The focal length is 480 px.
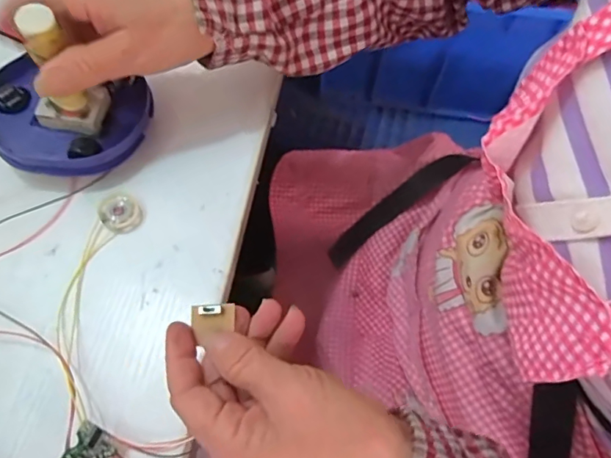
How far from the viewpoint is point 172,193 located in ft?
1.129

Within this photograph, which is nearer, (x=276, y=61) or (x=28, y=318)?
(x=28, y=318)

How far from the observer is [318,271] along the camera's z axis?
1.951 feet

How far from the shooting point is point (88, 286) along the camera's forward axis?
12.20 inches

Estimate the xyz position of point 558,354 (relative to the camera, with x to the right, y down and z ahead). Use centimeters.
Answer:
(12.1, 6.0, 23.3)

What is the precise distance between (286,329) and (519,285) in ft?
0.422

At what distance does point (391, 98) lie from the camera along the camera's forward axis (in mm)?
838

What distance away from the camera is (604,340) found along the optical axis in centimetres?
20.8

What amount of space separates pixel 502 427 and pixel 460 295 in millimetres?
100

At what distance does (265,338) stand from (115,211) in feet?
0.469

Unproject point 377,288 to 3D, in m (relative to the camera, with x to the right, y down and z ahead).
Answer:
(0.080, 0.066, 0.542)

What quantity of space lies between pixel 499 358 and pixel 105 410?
0.254 metres

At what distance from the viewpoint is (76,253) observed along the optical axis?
12.50 inches

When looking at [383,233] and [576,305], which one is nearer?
[576,305]

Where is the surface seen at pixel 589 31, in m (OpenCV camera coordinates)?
(0.136, -0.095, 0.235)

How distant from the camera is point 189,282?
12.44 inches

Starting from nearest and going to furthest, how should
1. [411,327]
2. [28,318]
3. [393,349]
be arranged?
[28,318] → [411,327] → [393,349]

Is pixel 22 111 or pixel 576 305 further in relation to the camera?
pixel 22 111

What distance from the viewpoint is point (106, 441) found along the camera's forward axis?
10.23 inches

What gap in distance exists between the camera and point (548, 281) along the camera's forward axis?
0.780ft

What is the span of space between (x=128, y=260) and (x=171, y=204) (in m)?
0.050

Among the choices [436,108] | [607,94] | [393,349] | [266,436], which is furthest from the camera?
[436,108]

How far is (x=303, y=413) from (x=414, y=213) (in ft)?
1.137
